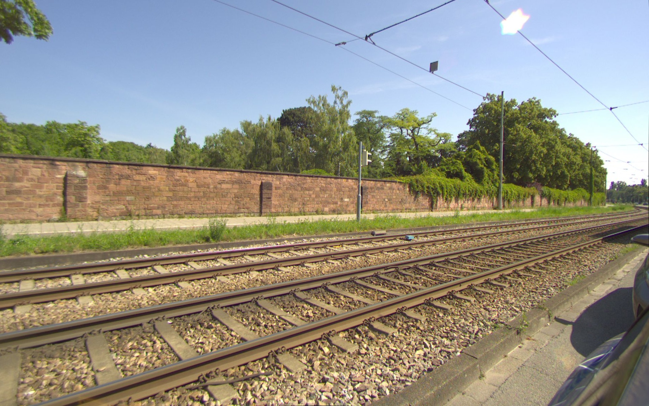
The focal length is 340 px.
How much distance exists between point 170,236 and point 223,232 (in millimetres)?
1262

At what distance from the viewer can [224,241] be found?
28.4 ft

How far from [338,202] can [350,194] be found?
3.49 ft

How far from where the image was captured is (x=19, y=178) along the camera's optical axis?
34.1ft

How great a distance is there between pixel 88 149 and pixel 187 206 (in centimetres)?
5603

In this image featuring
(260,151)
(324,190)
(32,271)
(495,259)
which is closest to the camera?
(32,271)

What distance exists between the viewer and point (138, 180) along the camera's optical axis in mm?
12528

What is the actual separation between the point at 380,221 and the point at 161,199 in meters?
8.57

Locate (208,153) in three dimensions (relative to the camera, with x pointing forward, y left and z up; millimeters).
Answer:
(67578, 22603, 8854)

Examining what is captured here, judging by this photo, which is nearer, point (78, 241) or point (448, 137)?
point (78, 241)

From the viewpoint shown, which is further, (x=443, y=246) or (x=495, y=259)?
(x=443, y=246)

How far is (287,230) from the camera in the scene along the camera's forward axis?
10200 millimetres

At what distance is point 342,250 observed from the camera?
26.1ft

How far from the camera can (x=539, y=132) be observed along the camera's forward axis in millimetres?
53574

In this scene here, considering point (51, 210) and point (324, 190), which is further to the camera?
point (324, 190)

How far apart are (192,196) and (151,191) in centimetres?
156

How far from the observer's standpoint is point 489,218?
1862cm

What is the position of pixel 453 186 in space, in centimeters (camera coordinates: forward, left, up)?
(2679, -1064, 97)

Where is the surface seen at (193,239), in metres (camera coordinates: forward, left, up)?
(8.21, 3.10, -0.96)

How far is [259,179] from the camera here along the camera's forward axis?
15795 mm

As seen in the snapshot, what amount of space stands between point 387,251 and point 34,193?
1110cm

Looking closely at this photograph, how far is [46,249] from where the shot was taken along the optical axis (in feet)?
21.0

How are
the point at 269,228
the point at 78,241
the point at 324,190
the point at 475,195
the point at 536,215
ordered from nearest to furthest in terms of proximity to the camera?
the point at 78,241, the point at 269,228, the point at 324,190, the point at 536,215, the point at 475,195
